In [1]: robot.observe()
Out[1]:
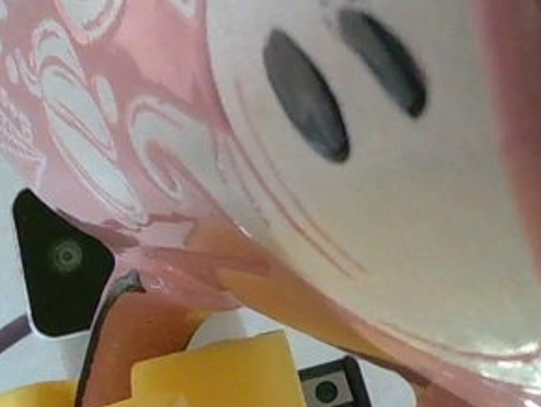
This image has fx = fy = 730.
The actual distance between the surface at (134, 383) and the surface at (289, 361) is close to 3.1 centimetres.
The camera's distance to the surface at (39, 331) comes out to 19.4 centimetres.
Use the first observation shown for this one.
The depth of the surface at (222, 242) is 8.4 centimetres.
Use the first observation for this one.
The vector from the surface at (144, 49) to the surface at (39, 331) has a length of 13.5 centimetres.
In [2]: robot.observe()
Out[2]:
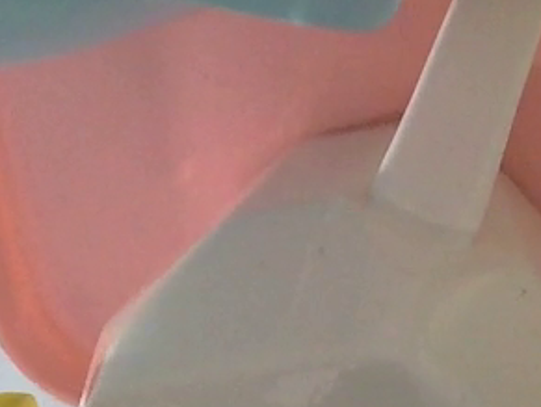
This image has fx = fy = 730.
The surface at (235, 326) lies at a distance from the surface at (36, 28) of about 5.1 centimetres.
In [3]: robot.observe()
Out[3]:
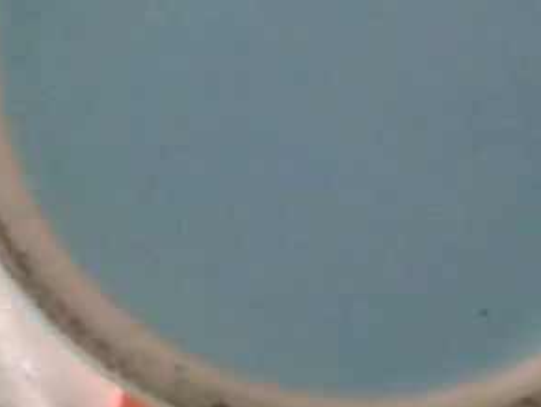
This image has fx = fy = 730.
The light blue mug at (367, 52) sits 5.1 centimetres from the camera.
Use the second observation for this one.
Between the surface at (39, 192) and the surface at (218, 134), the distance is 5.2 centimetres.
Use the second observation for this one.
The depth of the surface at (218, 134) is 18.2 centimetres.
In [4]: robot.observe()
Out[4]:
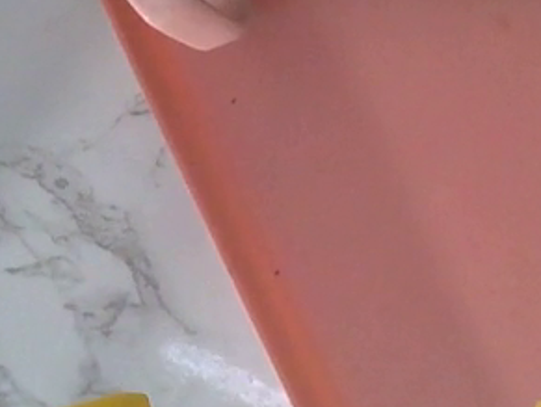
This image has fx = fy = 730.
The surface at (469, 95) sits 20.3 centimetres from the camera.
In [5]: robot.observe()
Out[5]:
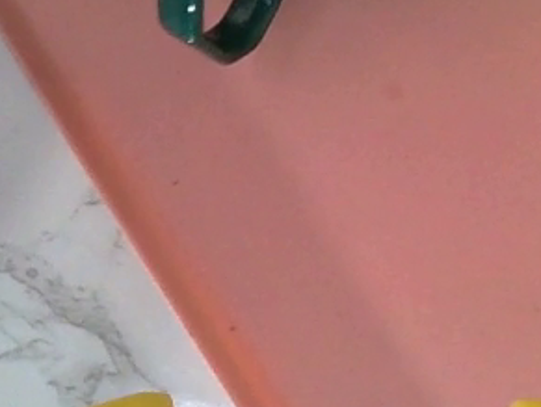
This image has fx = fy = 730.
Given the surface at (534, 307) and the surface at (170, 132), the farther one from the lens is the surface at (170, 132).
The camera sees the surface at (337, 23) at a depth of 24.3 centimetres.
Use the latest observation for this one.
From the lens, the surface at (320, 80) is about 24.7 centimetres away.
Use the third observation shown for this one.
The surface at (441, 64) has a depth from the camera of 5.1 centimetres.
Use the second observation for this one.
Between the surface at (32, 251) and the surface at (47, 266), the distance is 0.6 centimetres.
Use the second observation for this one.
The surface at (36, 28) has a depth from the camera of 9.9 centimetres.
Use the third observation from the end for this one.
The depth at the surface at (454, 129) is 5.1 centimetres.
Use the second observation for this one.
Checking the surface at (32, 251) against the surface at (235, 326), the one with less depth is the surface at (235, 326).
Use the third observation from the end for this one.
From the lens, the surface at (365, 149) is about 5.1 centimetres away.
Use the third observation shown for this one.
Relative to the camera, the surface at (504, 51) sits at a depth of 5.1 centimetres.
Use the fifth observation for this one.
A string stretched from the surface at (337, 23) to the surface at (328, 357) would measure 11.4 centimetres.
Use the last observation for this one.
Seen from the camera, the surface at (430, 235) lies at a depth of 23.8 centimetres.
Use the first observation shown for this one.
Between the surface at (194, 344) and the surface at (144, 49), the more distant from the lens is the surface at (194, 344).
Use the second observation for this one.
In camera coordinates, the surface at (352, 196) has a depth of 9.4 centimetres.
